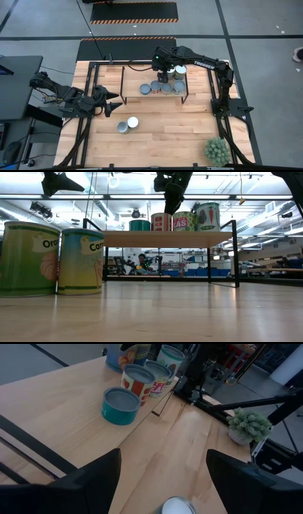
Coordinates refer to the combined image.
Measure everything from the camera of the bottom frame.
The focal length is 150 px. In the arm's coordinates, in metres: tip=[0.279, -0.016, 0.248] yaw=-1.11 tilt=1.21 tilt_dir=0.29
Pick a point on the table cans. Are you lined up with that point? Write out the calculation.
Table cans: at (175, 507)
Where the gripper would land if it went straight down: (122, 510)
Error right in the picture ≈ 0.102 m
Error up in the picture ≈ 0.035 m
Picture right, in the arm's axes = (cos(yaw), sin(yaw)) = (cos(-1.11), sin(-1.11)) = (0.445, -0.896)
Picture up, in the arm's axes = (-sin(yaw), cos(yaw)) = (0.896, 0.445)
Move = error right × picture right + error up × picture up = 0.102 × (0.445, -0.896) + 0.035 × (0.896, 0.445) = (0.077, -0.076) m
Target = tip + move = (0.279, -0.016) + (0.077, -0.076) = (0.356, -0.092) m
Length of the move = √(0.077² + (-0.076)²) = 0.108 m
Lined up (within 0.02 m)? 0.108 ≥ 0.02, so no
